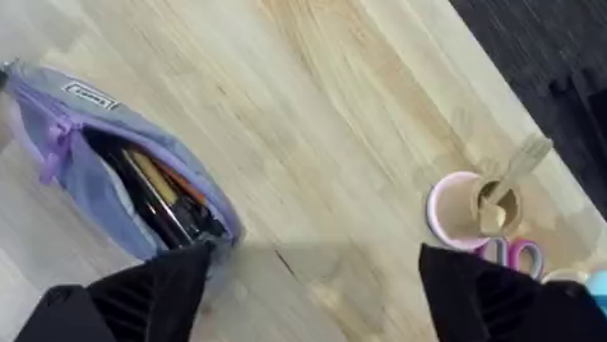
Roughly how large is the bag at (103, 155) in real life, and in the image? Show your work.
Actual size ~ 21.1 cm
Endpoints: (9, 77), (224, 255)
Apparent size = sqrt((224 - 9)**2 + (255 - 77)**2) = 279 px
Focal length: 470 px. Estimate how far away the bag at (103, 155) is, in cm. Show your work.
Distance = focal length * actual size / apparent size = 470 * 21.1 / 279 = 35.5 cm
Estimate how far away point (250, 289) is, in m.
0.443
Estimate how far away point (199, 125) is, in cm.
44.2
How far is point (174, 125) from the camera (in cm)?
43.7
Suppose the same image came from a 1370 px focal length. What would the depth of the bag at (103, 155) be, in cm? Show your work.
Distance = focal length * actual size / apparent size = 1370 * 21.1 / 279 = 103.6 cm
